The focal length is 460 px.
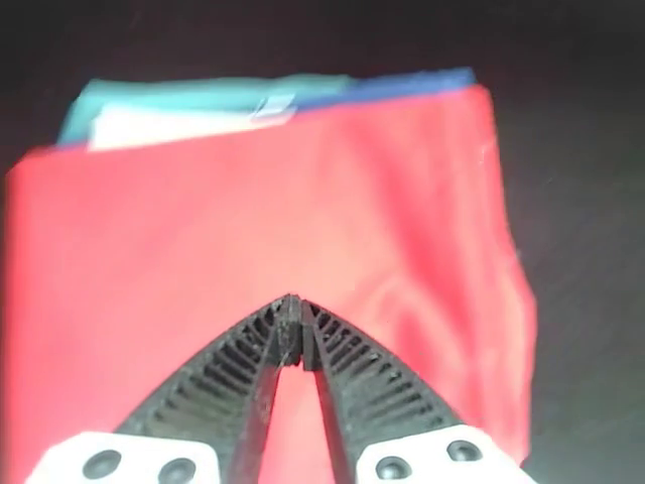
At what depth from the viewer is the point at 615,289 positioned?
10.26 inches

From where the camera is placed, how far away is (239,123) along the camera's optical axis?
237mm

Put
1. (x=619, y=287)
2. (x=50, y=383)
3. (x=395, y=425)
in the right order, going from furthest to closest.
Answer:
(x=619, y=287), (x=50, y=383), (x=395, y=425)

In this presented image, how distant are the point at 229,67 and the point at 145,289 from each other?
0.124 metres

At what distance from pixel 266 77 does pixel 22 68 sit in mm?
121

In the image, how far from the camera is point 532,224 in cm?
25.9

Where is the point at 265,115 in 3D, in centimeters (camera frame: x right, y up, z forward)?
(-2.7, 6.3, 24.0)

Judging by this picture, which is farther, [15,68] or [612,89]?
[612,89]

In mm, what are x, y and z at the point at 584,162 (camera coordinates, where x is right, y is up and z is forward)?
(158, 43, 273)

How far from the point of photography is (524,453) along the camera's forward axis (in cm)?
23.4

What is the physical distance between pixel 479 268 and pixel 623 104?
15.2cm

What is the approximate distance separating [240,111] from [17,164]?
10.9 centimetres

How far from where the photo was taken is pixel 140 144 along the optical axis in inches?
8.94

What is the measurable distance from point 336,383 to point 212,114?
0.591 feet

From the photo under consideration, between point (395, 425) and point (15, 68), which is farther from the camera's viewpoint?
point (15, 68)

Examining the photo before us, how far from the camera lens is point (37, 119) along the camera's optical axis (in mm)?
225

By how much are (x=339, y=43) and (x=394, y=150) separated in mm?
71

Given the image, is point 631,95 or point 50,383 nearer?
point 50,383

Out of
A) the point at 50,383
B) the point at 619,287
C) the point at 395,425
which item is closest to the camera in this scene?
the point at 395,425

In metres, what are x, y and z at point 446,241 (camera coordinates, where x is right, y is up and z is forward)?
(0.068, -0.003, 0.240)

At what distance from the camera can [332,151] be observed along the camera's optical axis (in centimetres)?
24.1

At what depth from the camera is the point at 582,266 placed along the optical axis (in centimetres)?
26.0

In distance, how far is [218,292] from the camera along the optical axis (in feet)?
0.714
